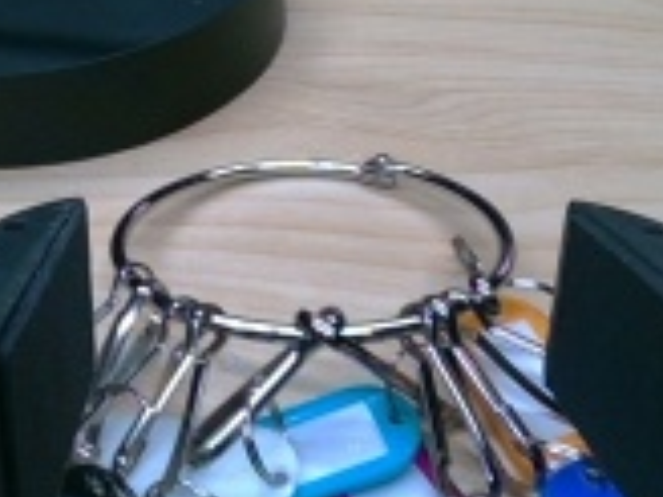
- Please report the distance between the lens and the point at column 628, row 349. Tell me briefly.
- Approximately 91 mm.
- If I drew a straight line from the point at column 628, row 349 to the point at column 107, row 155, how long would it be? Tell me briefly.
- Close to 181 mm.
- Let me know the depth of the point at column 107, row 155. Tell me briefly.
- I'd estimate 242 mm.
